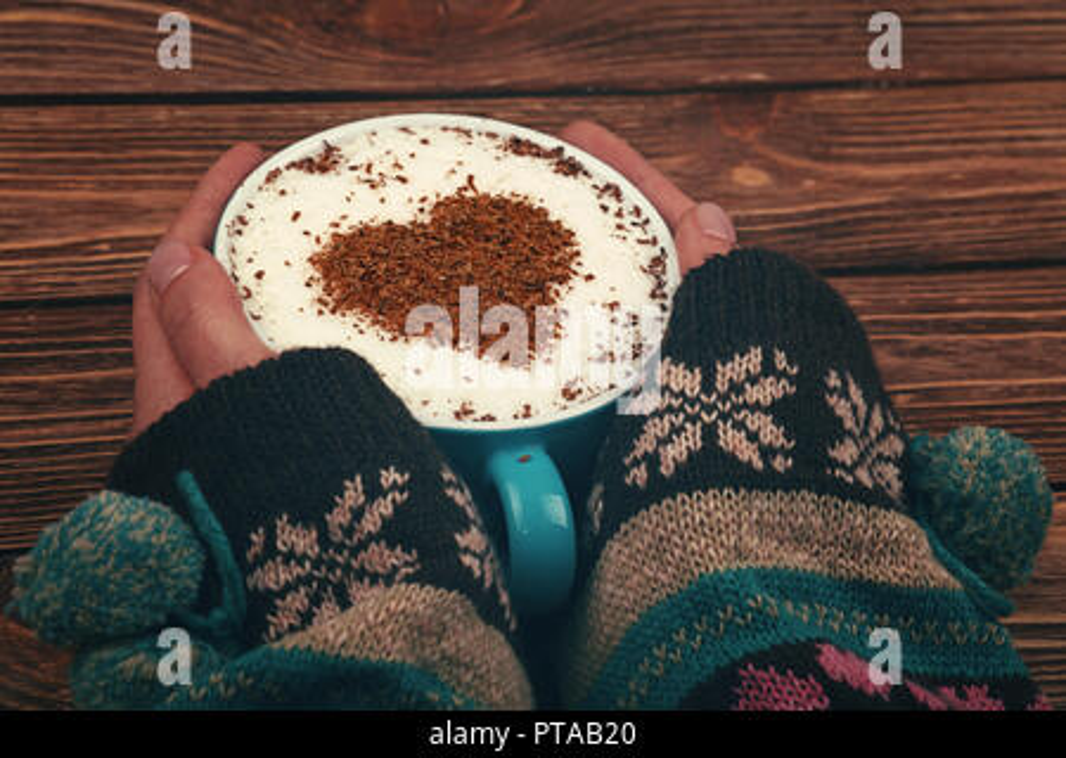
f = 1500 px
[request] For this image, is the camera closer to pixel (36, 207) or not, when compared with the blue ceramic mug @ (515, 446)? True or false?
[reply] false
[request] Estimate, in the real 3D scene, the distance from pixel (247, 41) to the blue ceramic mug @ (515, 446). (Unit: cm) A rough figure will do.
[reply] roughly 21cm
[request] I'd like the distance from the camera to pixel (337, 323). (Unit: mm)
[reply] It's about 378mm away.
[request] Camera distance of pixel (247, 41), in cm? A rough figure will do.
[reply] It's roughly 50cm from the lens.
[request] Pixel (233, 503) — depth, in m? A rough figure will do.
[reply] Depth: 0.36m.
